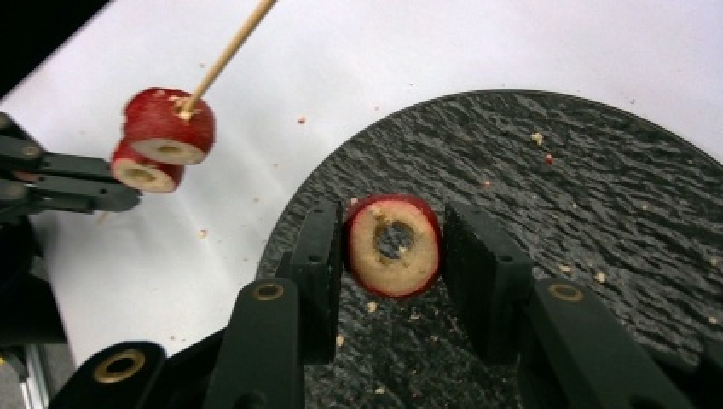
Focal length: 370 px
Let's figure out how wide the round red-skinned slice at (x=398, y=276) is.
About 2.1 centimetres
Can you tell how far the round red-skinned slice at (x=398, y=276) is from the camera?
About 8.3 centimetres
